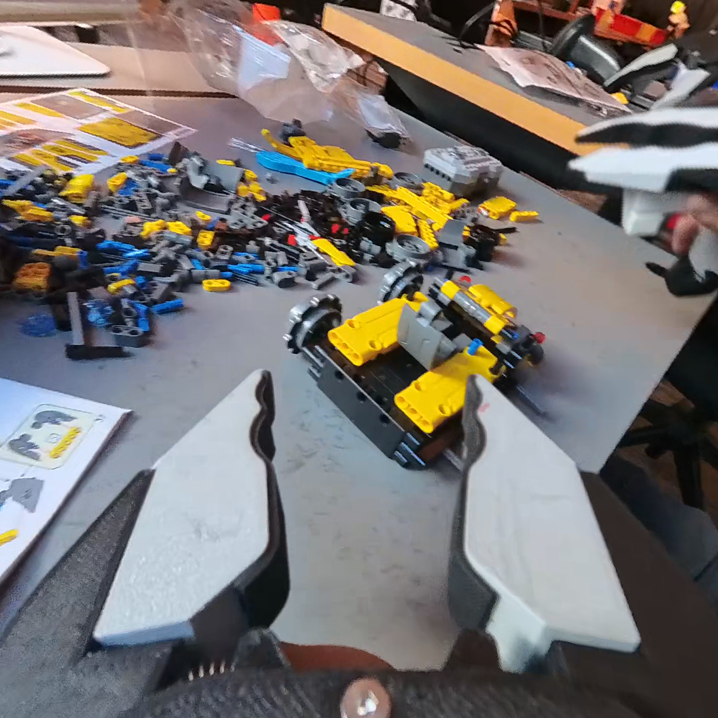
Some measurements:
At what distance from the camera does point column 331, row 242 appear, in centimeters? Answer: Approximately 36 centimeters.
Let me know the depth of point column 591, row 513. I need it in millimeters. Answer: Approximately 76 millimeters.
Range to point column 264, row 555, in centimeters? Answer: Approximately 7 centimeters.
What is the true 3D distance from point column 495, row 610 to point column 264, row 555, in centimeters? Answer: Approximately 4 centimeters.
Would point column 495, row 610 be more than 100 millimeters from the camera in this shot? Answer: No.
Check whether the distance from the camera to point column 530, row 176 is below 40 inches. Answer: Yes.
